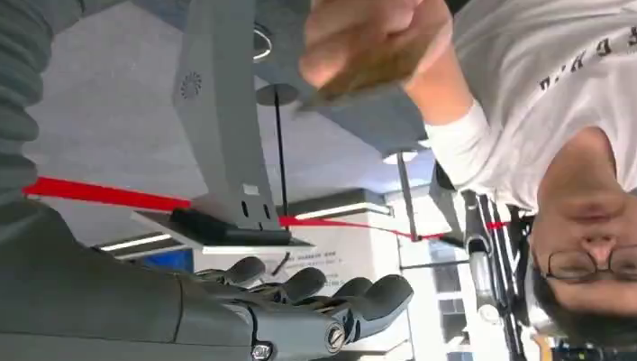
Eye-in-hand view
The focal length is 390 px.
the surface at (x=208, y=110) depth value	1.167 metres
distance from camera to the surface at (x=204, y=22)	1.228 metres
depth to the surface at (x=635, y=18)	0.711 metres
the surface at (x=158, y=96) distance from lens	2.336 metres
depth at the surface at (x=247, y=155)	1.197 metres
the surface at (x=585, y=81) range from camera	0.711 metres
the surface at (x=152, y=127) depth from viewpoint	2.777 metres
